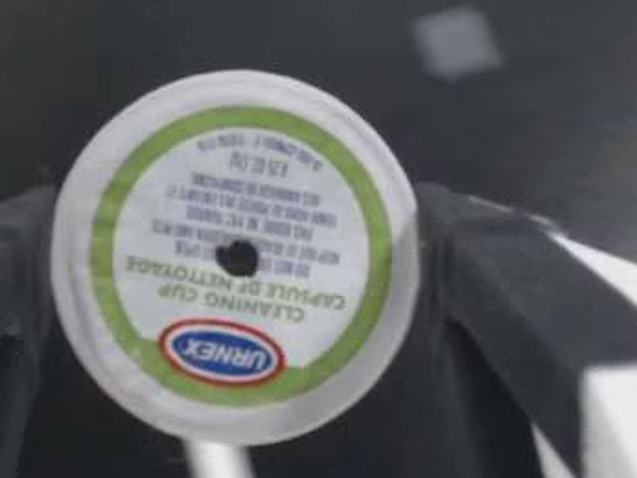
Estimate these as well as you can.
Please report the distance between the lens and the surface at [260, 330]. Tell me briefly.

Its depth is about 5.2 inches.

Kindly provide the distance between the surface at [536, 105] and the surface at [260, 330]. Tell me briefly.

Approximately 8.8 inches.

Find how much deeper the surface at [100, 442] is than the surface at [302, 348] in this image. Tell me briefly.

About 8.1 inches further away.

Looking at this photo, is the surface at [124, 204] or the surface at [536, 105] farther from where the picture was taken? Tell me briefly.

the surface at [536, 105]

is the surface at [433, 109] further away than 6 inches from cam
Answer yes or no.

yes

How far is the surface at [267, 155] from me, looking through this camera? Tell me briefly.

Its depth is about 5.1 inches.

Tell me the distance between the surface at [302, 348] and the surface at [100, 442]. Tell me briefly.

I'd say 8.6 inches.

